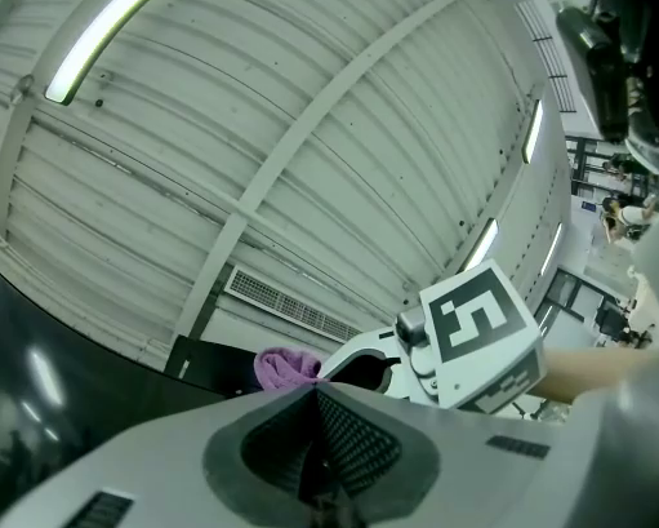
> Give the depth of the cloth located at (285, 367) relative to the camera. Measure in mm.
Maybe 135 millimetres.
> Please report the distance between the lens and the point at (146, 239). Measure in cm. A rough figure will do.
Around 93 centimetres.
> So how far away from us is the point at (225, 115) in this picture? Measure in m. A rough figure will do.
It's 0.91 metres away.
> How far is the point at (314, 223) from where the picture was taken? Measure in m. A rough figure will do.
1.31 metres, roughly.
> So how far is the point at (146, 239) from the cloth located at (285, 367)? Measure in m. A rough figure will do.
They're about 1.39 metres apart.
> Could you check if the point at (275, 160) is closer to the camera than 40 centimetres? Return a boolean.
False
